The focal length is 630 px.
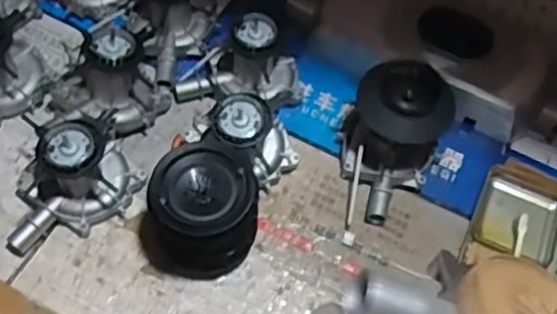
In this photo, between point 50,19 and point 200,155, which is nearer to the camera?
point 200,155

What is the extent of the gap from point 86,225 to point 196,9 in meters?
0.33

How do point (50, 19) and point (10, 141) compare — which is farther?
point (50, 19)

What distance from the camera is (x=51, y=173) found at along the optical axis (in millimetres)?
656

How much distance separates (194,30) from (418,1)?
29.6 centimetres

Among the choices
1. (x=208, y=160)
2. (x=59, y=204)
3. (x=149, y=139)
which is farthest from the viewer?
(x=149, y=139)

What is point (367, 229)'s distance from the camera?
73.1cm

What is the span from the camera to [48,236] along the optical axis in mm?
714

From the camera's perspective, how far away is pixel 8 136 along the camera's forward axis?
77.2 cm

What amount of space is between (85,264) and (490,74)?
0.53 m

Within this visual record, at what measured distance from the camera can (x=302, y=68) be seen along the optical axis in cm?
82.3

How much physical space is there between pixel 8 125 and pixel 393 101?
46.4 cm

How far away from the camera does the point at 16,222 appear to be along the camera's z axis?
2.345 ft

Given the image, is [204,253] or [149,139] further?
[149,139]

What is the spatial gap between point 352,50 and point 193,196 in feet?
1.12

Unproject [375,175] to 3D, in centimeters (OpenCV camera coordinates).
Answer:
(11.5, 2.2, 74.1)

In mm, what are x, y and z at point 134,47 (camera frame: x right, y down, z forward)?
(-165, -125, 725)

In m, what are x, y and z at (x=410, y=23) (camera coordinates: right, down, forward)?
(0.167, -0.168, 0.786)

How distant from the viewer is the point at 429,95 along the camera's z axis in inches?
26.53

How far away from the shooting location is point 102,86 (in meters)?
0.72

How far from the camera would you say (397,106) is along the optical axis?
0.68 metres

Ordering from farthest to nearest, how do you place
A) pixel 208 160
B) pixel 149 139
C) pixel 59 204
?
pixel 149 139
pixel 59 204
pixel 208 160

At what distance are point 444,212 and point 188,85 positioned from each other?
0.35 metres
